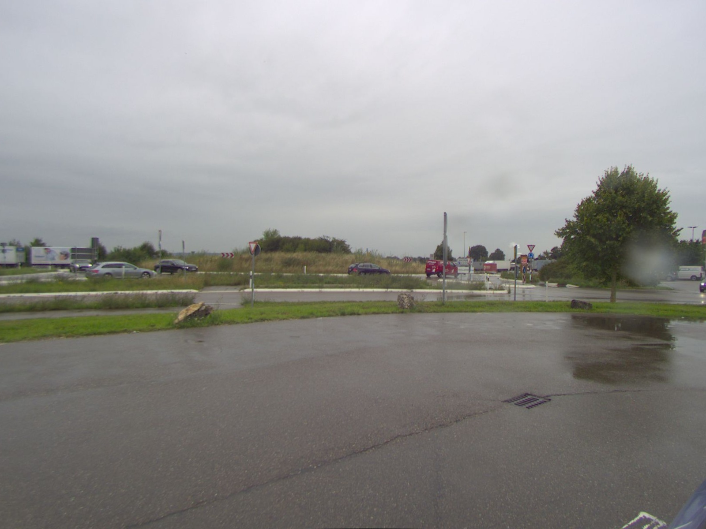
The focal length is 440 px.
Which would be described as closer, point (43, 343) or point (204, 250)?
point (43, 343)

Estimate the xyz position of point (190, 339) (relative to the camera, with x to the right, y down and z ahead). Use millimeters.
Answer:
(-3236, 1437, 8924)

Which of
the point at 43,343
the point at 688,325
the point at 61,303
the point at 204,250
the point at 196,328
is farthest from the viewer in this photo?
the point at 204,250

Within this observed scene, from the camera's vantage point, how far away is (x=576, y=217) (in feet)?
59.9

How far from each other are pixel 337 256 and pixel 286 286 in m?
28.4

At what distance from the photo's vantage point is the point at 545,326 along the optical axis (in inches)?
372

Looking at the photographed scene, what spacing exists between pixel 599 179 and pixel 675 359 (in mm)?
7626

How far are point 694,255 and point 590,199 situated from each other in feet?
191

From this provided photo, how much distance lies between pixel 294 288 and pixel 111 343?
22823mm

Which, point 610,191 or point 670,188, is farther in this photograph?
point 610,191

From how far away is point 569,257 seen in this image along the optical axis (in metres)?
19.5

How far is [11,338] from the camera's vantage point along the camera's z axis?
301 inches

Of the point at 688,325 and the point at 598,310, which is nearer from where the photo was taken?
the point at 688,325

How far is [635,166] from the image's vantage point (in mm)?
17496

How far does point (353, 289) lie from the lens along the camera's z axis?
100 ft

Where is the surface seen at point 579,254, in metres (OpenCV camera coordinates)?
(9.86, -0.43, 18.66)

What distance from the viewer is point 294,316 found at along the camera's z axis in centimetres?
1062

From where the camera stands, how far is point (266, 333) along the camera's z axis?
27.5 feet

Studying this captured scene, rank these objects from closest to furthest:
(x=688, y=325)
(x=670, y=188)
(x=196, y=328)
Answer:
1. (x=196, y=328)
2. (x=688, y=325)
3. (x=670, y=188)

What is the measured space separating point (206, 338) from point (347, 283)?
22390 millimetres

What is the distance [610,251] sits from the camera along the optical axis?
18714mm

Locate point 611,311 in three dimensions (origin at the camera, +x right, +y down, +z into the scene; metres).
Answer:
(7.83, 1.36, 12.95)

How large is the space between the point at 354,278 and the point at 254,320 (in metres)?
25.2
